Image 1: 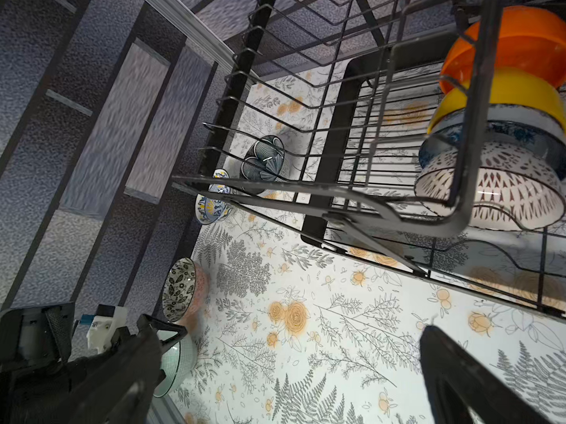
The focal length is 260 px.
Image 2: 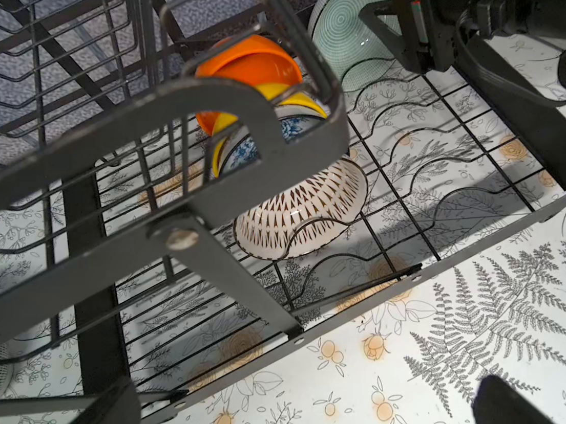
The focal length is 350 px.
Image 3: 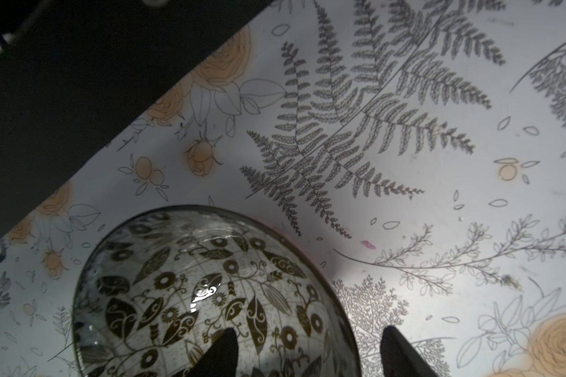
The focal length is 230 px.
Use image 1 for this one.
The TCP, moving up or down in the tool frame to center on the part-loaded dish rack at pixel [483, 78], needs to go 0.080 metres up.
